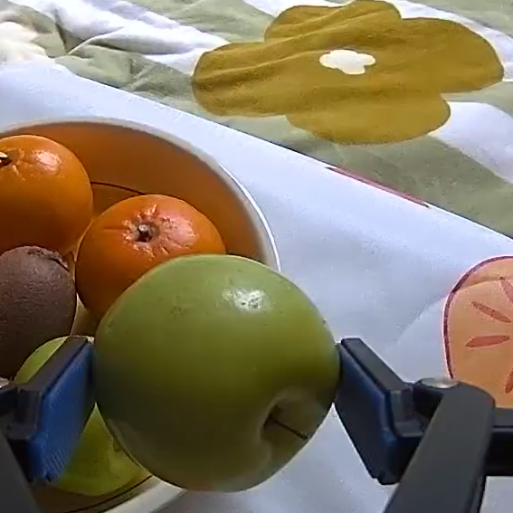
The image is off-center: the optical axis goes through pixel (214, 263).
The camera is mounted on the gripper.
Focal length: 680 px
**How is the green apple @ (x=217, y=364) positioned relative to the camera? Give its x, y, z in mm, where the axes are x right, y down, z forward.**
(2, 30, 118)

